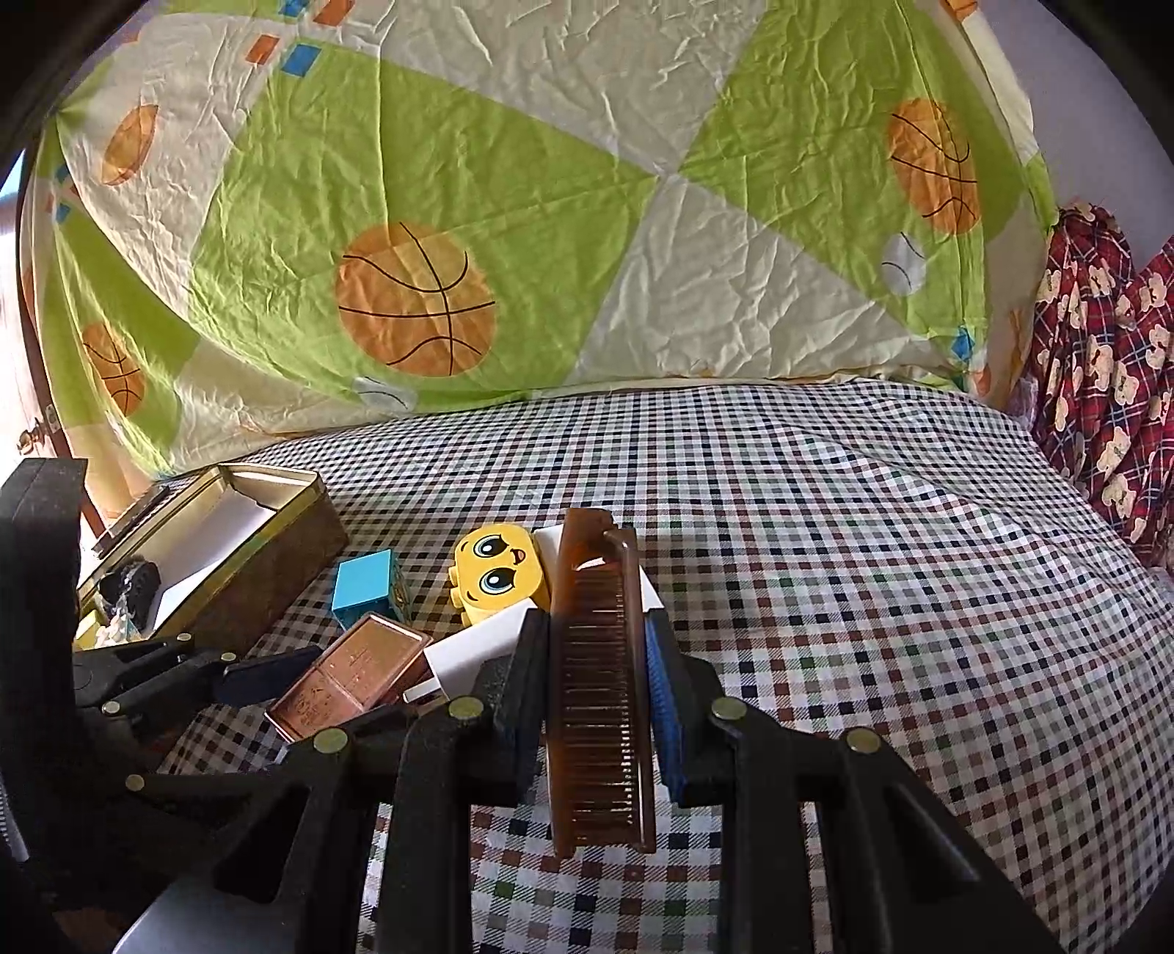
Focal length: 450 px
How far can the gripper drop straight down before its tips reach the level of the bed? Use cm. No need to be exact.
I'd estimate 6 cm.
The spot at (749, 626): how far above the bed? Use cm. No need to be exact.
Its height is 0 cm.
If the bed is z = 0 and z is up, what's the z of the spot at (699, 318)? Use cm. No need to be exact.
It's 7 cm up.
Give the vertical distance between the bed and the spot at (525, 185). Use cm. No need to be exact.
It's 21 cm up.
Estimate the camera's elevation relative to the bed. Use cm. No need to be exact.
It's 16 cm up.
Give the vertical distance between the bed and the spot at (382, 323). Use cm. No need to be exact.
Its height is 12 cm.
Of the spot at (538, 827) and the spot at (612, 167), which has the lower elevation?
The spot at (538, 827) is lower.
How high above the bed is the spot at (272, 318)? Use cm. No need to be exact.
It's 16 cm up.
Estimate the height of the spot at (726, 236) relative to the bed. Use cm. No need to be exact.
Its height is 15 cm.
